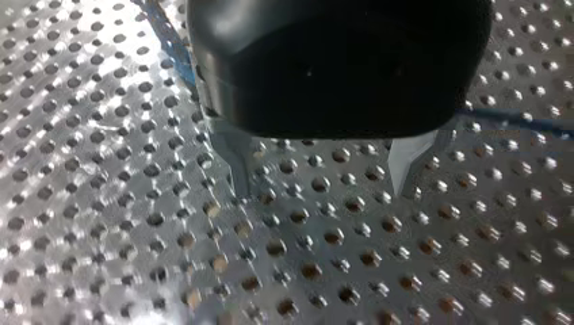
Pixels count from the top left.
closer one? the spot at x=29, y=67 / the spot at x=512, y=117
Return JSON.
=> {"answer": "spot at x=512, y=117"}
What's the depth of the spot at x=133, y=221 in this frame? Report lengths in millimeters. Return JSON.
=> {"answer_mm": 209}
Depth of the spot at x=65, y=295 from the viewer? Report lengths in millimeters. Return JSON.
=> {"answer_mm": 196}
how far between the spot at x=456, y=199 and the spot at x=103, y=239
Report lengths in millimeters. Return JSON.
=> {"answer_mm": 176}
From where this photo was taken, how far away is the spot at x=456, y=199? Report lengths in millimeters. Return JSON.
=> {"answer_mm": 203}
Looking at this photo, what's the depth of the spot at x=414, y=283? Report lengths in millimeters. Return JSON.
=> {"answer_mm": 189}
